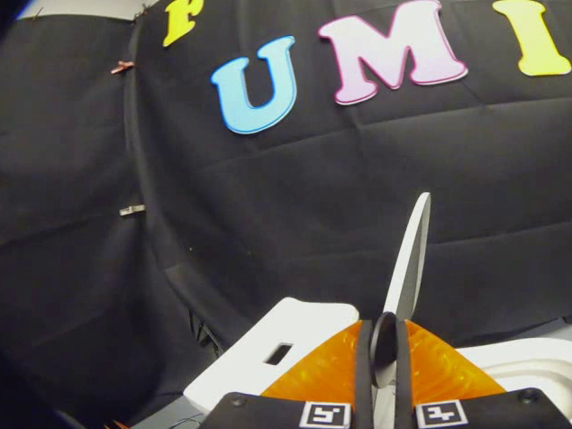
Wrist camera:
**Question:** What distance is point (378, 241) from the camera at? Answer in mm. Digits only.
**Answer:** 802

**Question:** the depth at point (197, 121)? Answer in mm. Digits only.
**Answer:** 977

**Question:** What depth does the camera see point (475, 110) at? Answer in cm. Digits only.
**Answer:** 57.1

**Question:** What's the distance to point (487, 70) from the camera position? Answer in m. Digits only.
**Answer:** 0.527

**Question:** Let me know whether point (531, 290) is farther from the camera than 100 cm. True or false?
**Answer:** false

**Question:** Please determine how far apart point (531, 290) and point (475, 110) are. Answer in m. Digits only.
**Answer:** 0.643

